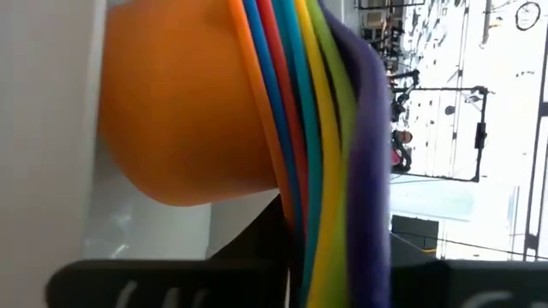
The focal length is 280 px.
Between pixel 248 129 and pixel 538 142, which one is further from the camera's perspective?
pixel 538 142

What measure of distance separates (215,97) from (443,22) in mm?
3186

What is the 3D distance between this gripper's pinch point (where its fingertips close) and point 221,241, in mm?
94

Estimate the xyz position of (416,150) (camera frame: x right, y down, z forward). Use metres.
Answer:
(1.309, -0.058, 2.543)

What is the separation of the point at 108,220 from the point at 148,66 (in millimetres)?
74

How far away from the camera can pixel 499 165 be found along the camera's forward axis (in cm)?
233.9

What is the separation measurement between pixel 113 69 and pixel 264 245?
0.200 ft

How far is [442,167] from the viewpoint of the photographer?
2.463 m

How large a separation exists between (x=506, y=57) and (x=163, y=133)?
10.496ft

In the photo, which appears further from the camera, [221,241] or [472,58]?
[472,58]

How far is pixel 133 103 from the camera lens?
7.3cm

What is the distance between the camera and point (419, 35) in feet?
8.538

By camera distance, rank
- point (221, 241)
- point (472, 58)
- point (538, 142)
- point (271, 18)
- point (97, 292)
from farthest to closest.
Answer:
point (472, 58), point (538, 142), point (221, 241), point (271, 18), point (97, 292)

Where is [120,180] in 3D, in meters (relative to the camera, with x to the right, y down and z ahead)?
(-0.065, 0.010, 0.115)

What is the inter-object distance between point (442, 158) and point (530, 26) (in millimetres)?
1329

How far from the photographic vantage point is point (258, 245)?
0.064 meters

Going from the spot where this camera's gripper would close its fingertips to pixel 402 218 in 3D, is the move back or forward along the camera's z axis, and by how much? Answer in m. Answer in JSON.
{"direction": "forward", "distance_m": 2.374}

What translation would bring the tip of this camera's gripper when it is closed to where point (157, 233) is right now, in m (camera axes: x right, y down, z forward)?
(-0.070, 0.021, 0.031)

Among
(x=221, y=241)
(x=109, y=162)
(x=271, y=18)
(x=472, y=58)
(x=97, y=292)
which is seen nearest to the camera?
(x=97, y=292)

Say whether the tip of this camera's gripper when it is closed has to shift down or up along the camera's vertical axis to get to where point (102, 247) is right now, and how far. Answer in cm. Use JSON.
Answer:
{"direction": "down", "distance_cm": 1.8}

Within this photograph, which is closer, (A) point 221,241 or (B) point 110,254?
(B) point 110,254

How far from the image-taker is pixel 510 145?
2323mm

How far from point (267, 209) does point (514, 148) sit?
9.893 feet

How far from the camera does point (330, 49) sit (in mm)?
66

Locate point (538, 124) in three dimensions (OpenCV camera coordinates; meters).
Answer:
(2.188, -0.266, 2.277)

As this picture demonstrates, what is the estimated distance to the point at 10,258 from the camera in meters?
0.055

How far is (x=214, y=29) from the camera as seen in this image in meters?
0.071
